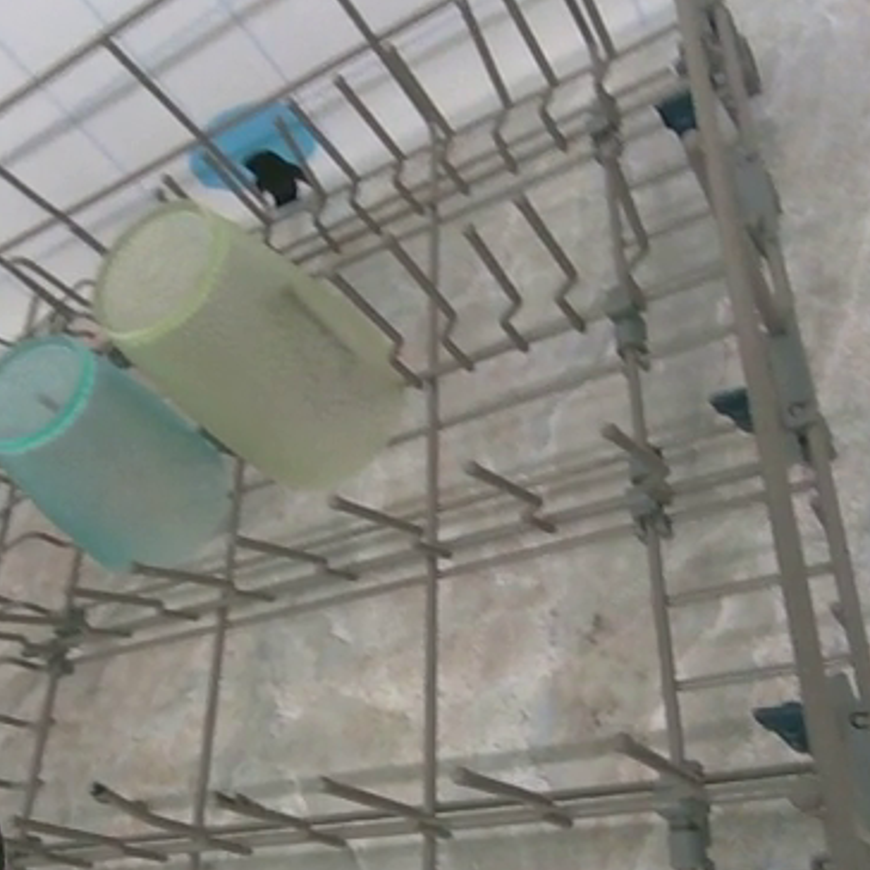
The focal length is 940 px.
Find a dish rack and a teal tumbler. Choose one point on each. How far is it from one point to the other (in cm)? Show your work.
Dish rack: pixel (405, 780), depth ≈ 37.0 cm
Teal tumbler: pixel (127, 481), depth ≈ 38.4 cm
Offset across the image ≈ 16.4 cm
Depth offset = 38.4 − 37.0 = 1.4 cm
Total distance = √(offset across the image² + depth offset²) = √(16.4² + 1.4²) = 16.5 cm
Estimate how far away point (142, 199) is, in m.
0.631
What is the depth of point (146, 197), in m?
0.629
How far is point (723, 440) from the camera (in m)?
0.360
